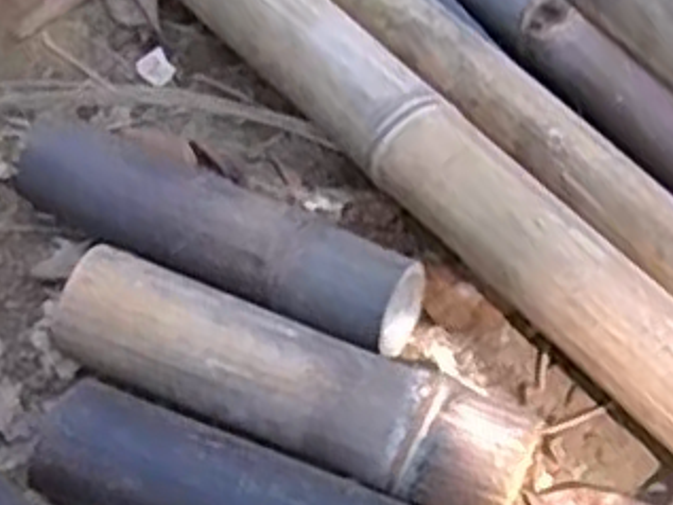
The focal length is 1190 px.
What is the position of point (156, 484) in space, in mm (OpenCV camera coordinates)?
(-85, 109, 557)

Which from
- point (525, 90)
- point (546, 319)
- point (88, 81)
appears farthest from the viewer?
point (88, 81)

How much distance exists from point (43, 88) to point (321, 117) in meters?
0.184

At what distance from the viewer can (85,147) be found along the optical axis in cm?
67.1

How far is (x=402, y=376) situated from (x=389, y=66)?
0.186 meters

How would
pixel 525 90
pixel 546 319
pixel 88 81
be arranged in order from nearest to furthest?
pixel 546 319 < pixel 525 90 < pixel 88 81

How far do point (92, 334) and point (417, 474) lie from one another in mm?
181

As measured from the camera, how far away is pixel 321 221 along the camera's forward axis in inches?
25.70

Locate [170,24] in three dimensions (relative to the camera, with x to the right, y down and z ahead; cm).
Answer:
(-10.7, -14.8, 79.7)

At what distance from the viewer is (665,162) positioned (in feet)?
2.285

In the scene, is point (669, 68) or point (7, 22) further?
point (7, 22)

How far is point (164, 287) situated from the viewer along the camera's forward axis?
2.007ft

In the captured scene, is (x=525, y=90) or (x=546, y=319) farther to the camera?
(x=525, y=90)

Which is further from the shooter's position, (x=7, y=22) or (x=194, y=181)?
(x=7, y=22)

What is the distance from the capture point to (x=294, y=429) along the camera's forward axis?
0.582 meters

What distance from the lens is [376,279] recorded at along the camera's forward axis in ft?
2.046

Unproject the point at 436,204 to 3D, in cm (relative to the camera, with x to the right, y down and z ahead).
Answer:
(5.4, -2.6, 64.8)

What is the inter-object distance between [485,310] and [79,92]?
0.933 ft

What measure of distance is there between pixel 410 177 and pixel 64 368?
0.706 ft

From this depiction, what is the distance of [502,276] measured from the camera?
628 mm

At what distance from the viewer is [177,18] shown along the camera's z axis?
2.664 feet

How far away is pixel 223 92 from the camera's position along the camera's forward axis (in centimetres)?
76.6

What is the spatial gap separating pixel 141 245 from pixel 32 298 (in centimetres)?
7.3
